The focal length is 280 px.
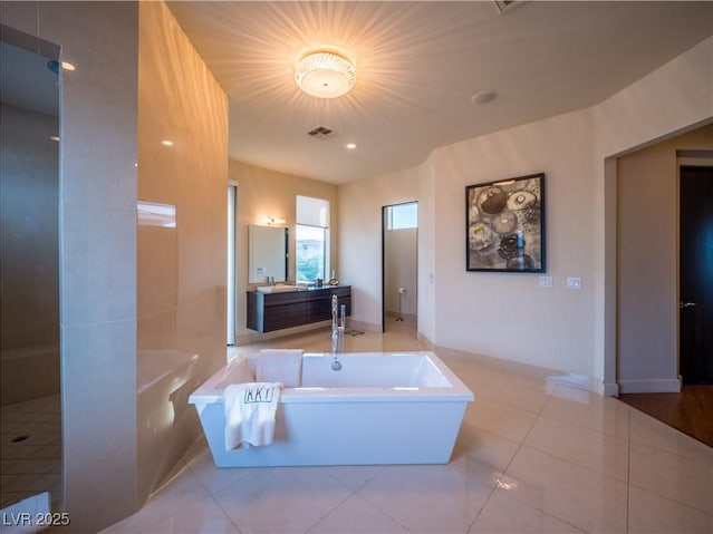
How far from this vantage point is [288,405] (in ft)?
5.75

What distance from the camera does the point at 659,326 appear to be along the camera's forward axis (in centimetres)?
290

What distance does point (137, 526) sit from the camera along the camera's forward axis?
1453 mm

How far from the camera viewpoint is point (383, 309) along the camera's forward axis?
5.45 meters

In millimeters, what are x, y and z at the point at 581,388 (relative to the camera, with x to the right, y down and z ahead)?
(2382, 1288, 3006)

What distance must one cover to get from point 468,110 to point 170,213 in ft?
9.74

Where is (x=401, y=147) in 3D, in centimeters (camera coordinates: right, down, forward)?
(63, -171, 405)

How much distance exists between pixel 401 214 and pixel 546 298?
435 centimetres

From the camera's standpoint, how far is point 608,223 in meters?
2.80

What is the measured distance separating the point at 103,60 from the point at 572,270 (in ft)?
13.5

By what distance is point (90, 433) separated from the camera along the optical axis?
1397mm

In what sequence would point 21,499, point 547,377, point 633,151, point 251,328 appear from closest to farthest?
point 21,499, point 633,151, point 547,377, point 251,328

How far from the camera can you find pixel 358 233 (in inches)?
227

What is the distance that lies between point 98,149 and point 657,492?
11.9 feet

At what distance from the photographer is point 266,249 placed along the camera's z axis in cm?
492

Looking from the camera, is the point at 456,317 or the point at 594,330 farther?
the point at 456,317

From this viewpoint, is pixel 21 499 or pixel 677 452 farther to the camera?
pixel 677 452

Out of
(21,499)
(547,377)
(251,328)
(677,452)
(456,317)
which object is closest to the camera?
(21,499)

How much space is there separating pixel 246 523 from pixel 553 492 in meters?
1.77

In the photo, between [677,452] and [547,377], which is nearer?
[677,452]

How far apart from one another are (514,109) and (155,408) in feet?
13.2

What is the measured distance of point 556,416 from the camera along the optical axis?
2.51m

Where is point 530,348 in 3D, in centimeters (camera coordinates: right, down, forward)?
(205, 96, 335)
